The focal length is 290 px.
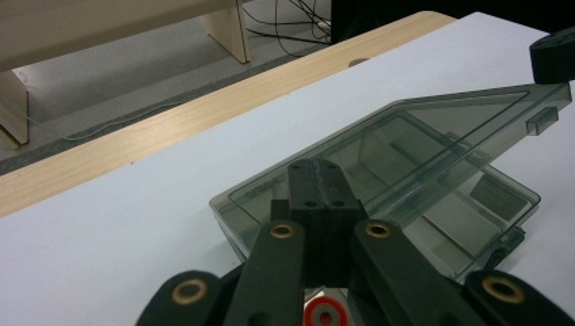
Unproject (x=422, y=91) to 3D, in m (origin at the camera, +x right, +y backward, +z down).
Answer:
(0.171, -0.367, -0.088)

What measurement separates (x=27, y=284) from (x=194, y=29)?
2.23 m

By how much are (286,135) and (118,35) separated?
1.37m

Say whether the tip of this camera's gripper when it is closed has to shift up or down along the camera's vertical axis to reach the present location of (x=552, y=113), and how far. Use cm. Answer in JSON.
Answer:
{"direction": "up", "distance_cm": 3.1}

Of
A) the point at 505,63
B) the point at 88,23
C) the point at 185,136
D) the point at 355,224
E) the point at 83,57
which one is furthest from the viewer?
the point at 83,57

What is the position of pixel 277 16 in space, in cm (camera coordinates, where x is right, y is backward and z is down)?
(-6.4, -215.3, -106.7)

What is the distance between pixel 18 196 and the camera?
0.31 metres

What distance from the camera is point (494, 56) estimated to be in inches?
16.41

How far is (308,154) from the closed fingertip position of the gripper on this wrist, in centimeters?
14.0

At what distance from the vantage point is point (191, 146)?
0.32 m

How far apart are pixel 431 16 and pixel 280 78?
0.35 m

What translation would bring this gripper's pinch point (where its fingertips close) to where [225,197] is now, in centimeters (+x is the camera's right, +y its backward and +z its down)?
(-5.6, -10.8, 2.0)

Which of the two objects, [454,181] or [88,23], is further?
[88,23]

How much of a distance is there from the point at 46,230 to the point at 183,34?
2.13m

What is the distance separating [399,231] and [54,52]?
159.6 centimetres

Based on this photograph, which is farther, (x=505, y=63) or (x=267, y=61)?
(x=267, y=61)

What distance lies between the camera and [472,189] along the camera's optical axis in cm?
24.1

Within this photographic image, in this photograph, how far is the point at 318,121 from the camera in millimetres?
336

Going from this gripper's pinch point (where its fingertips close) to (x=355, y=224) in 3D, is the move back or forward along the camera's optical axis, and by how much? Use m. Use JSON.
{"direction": "back", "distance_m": 0.039}

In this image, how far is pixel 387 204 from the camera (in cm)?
12.3

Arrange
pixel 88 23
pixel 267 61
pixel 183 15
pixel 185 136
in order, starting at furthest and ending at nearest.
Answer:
pixel 267 61 → pixel 183 15 → pixel 88 23 → pixel 185 136

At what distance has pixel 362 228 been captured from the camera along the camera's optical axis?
0.234ft

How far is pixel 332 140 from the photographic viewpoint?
0.834ft

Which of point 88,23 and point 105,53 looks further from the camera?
point 105,53

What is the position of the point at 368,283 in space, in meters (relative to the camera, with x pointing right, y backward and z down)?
(0.019, -0.066, 0.027)

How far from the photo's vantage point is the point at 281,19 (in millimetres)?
2117

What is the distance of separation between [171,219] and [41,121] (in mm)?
1670
